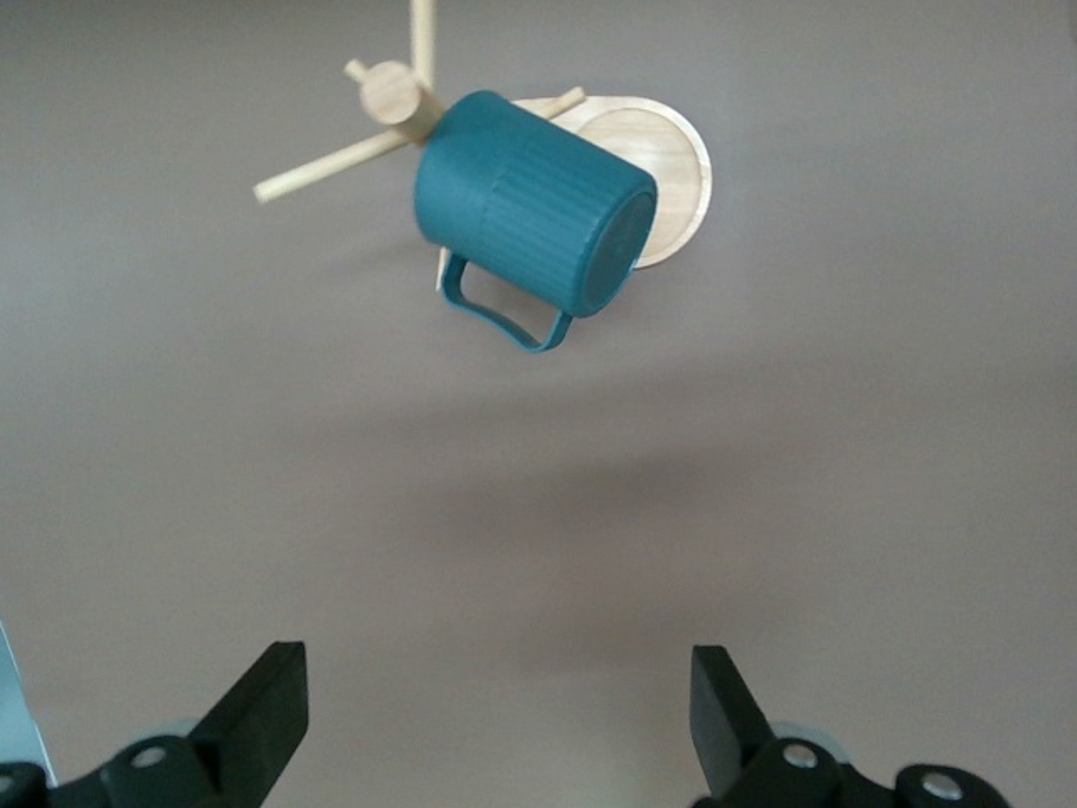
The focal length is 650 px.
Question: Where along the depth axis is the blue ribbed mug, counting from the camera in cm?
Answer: 30.8

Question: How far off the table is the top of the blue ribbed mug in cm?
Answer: 25.7

